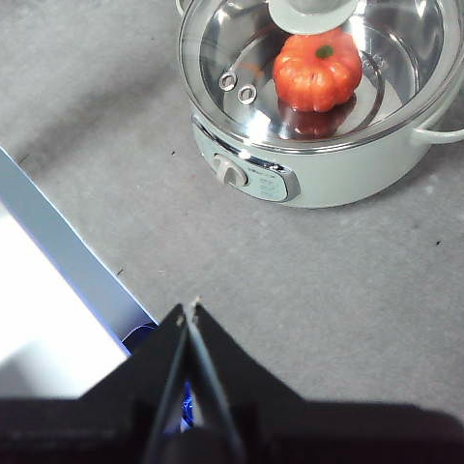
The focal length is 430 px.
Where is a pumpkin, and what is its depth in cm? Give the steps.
Location: (316, 72)
Endpoints: (274, 79), (361, 65)
Span in pixels = √((361 − 274)² + (79 − 65)²) = 88 px
Actual span ≈ 7.8 cm
Depth = focal length × actual span ÷ span in pixels = 430 × 7.8 ÷ 88 = 38.1 cm
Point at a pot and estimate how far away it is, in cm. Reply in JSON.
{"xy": [335, 178], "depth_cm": 37.0}
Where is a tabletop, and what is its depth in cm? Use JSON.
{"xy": [162, 127], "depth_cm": 54.4}
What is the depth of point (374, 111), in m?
0.439
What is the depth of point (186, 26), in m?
0.409
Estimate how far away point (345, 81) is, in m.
0.393
